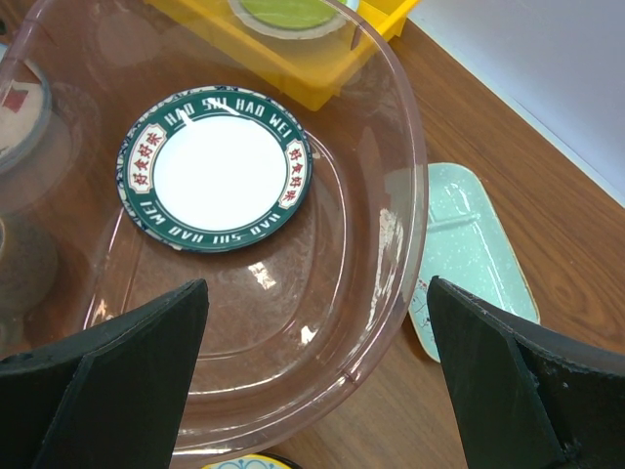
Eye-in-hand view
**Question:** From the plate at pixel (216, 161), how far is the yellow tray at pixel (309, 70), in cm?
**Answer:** About 14.5 cm.

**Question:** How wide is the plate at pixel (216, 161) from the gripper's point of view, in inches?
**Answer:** About 8.3 in.

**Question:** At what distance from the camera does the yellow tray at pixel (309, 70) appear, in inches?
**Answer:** About 16.7 in.

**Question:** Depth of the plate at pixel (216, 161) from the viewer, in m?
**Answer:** About 0.437 m.

